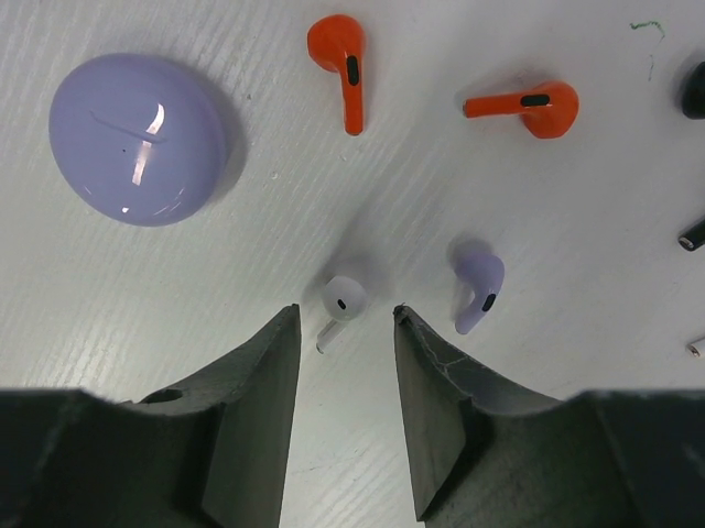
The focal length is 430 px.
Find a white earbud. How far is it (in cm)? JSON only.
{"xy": [344, 294], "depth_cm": 15.6}
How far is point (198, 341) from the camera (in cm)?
16.6
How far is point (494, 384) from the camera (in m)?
0.080
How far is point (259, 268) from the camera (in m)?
0.154
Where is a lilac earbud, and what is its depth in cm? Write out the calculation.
Location: (480, 270)
Opposite edges: (479, 252), (479, 320)
Span in pixels = 320 - 252 = 68 px
Actual span ≈ 2.4 cm
Distance = focal length × actual span / span in pixels = 430 × 2.4 / 68 = 15.2 cm
